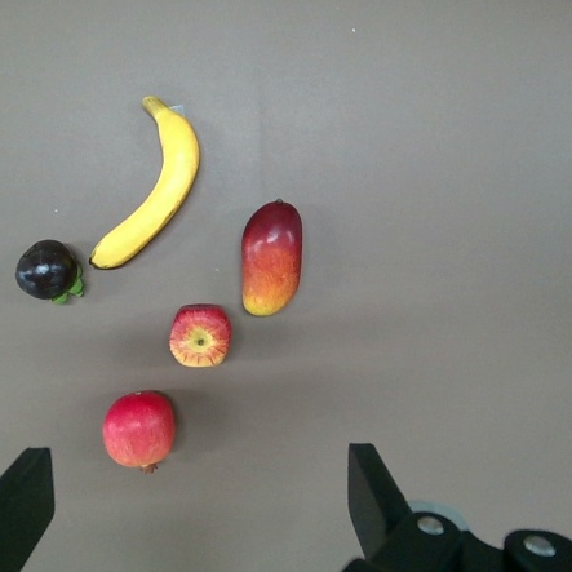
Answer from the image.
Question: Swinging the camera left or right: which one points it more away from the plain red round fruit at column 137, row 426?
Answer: right

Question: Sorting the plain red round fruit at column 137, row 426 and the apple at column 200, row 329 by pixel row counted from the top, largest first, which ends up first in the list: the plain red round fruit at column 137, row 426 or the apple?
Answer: the plain red round fruit

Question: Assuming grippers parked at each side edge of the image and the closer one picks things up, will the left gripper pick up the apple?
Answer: yes

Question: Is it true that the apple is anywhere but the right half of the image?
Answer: yes

